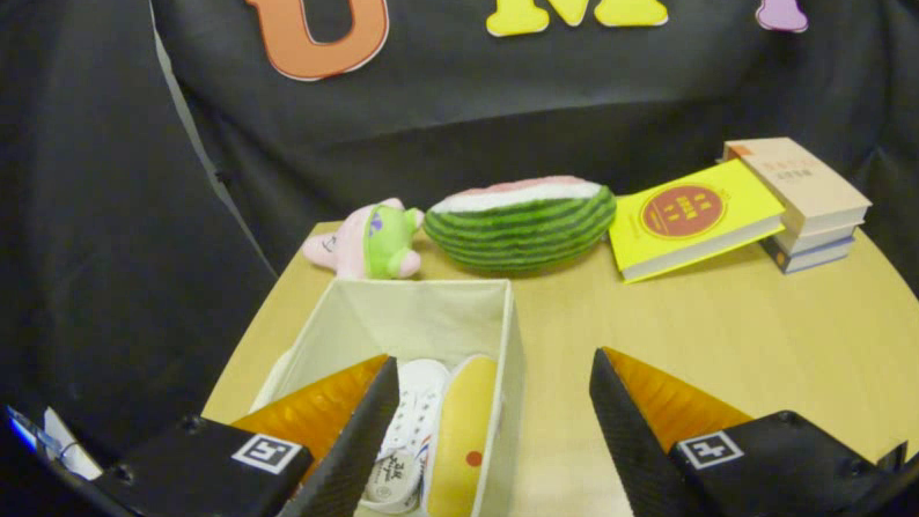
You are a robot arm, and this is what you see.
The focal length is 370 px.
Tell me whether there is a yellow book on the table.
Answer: Yes, there is.
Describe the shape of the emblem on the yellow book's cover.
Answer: The emblem is round, close to an oval as seen from this angle.
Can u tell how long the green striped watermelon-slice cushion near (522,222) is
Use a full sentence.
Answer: The length of the green striped watermelon-slice cushion near (522,222) is about 27.8 cm.
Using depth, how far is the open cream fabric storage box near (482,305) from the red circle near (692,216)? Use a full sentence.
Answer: Measured point to point, the open cream fabric storage box near (482,305) and the red circle near (692,216) are 38.0 cm apart.
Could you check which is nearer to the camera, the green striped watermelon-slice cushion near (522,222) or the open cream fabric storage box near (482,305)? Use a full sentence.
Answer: In the depth comparison of the green striped watermelon-slice cushion near (522,222) and the open cream fabric storage box near (482,305), the closer one is the open cream fabric storage box.
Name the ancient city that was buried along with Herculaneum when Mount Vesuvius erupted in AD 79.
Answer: Pompeii
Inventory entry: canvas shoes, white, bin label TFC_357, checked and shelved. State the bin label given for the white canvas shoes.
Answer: The bin label for the white canvas shoes is TFC_357.
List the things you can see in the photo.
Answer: There is a pink and green plush toy, a watermelon cushion, several books, an open box with white shoes in it, a wooden table, a black curtain with colourful letters, and a gripper.
